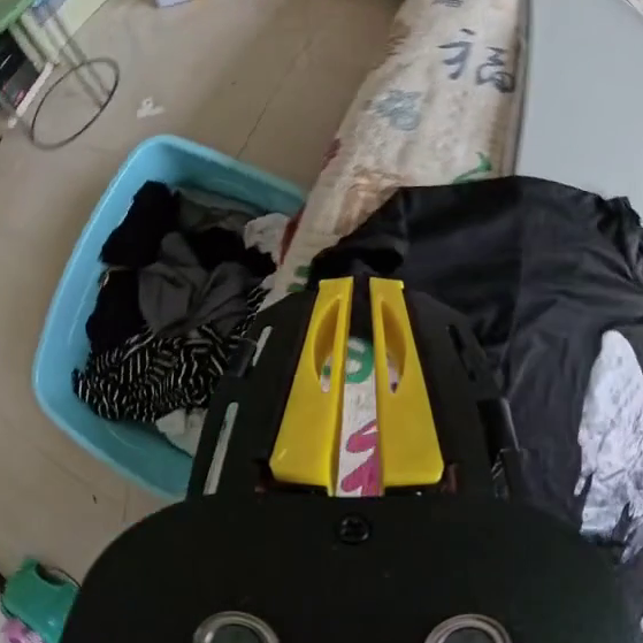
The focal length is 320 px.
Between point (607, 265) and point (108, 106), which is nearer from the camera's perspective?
point (607, 265)

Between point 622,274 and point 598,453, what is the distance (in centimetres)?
19.2

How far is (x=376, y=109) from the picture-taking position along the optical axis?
0.297m

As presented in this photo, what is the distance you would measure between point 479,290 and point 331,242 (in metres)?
0.135

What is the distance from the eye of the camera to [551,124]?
0.260 metres

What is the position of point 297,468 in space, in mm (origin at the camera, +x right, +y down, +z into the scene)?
(-6, 32, 67)

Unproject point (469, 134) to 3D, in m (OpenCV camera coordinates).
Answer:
(0.156, -0.198, 0.280)

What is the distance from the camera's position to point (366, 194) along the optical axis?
28.1 cm

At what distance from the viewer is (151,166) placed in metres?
0.507

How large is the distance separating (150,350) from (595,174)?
70.7cm

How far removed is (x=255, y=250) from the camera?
61.6 cm

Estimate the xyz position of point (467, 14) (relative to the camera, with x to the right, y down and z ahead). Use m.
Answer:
(0.198, -0.436, 0.291)

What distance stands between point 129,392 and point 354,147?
0.560 metres

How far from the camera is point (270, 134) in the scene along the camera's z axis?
734mm

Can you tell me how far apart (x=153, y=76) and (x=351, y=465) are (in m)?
1.177

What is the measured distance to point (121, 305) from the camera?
21.12 inches

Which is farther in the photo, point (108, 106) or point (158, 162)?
point (108, 106)

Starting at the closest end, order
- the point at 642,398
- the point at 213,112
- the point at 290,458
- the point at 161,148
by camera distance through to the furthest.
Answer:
the point at 290,458
the point at 642,398
the point at 161,148
the point at 213,112

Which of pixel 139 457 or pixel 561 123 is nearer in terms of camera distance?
pixel 561 123

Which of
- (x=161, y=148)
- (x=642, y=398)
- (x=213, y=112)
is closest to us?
(x=642, y=398)

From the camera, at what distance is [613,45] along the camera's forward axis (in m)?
0.281

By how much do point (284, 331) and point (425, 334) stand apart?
42 millimetres

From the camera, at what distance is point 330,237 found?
281 mm
